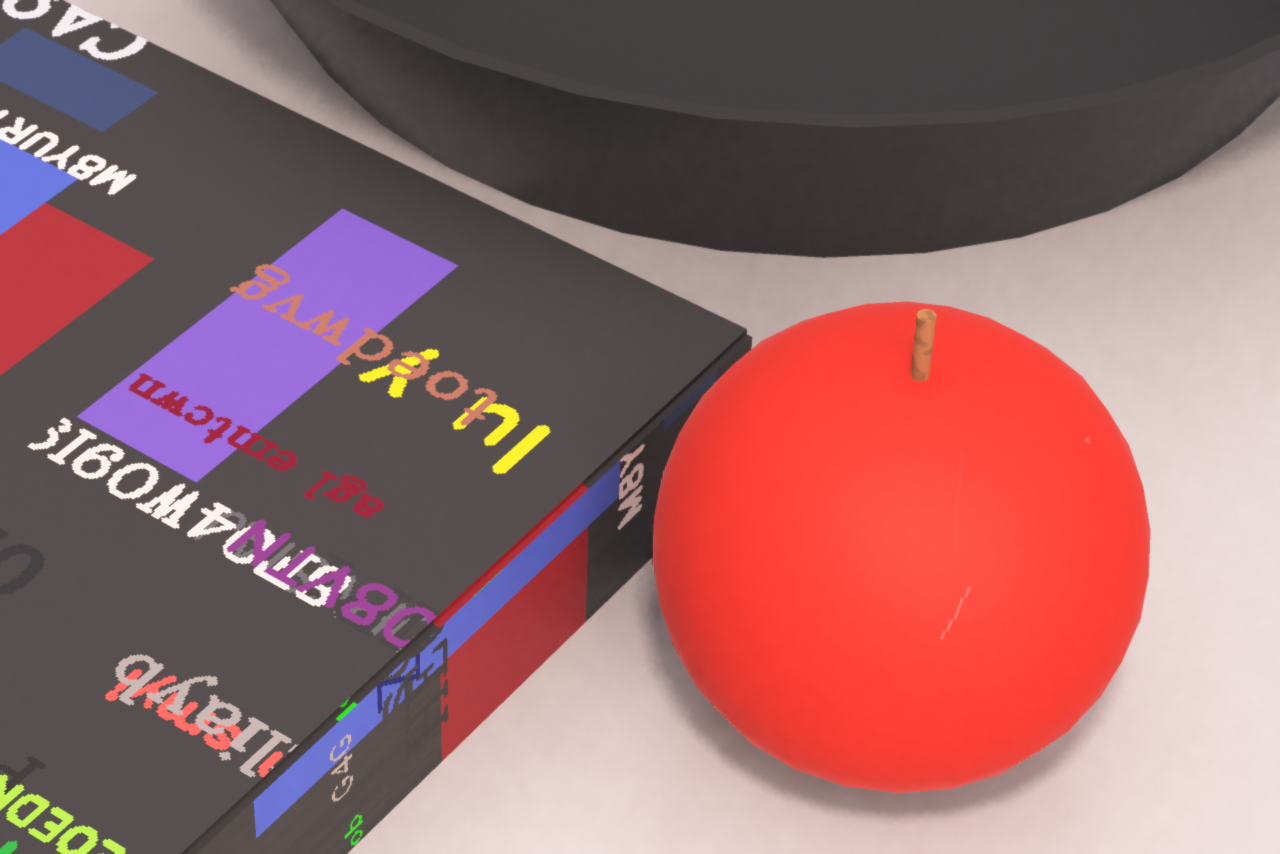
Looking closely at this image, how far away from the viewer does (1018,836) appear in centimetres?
45.4

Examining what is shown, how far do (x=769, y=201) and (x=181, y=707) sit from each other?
0.143 m

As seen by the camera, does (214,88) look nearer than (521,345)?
No

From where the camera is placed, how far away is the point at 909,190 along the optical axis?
0.521 meters

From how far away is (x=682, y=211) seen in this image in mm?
533

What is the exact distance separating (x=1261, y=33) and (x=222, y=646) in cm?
24.3

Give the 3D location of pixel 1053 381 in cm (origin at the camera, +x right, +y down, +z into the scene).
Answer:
(5.4, -0.6, 43.7)

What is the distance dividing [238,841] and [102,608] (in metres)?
0.041

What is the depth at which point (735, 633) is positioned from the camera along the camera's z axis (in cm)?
42.9

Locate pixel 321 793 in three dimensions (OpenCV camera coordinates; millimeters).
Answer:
(-42, 48, 435)

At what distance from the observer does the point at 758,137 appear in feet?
1.648

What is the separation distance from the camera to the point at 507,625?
0.460 m

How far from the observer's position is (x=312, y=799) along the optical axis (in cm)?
43.3

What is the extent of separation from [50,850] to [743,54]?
0.731 feet

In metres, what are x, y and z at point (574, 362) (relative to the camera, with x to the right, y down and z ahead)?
(-0.009, -0.009, 0.482)

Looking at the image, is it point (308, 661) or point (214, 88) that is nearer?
point (308, 661)

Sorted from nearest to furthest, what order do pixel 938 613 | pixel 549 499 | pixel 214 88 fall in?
1. pixel 938 613
2. pixel 549 499
3. pixel 214 88

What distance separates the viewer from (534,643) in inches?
18.51

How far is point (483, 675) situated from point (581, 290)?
0.214ft

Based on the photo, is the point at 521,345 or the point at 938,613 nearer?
the point at 938,613

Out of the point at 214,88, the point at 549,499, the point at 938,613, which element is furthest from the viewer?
the point at 214,88

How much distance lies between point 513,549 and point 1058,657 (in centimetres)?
7.7

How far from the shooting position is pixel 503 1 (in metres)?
0.588
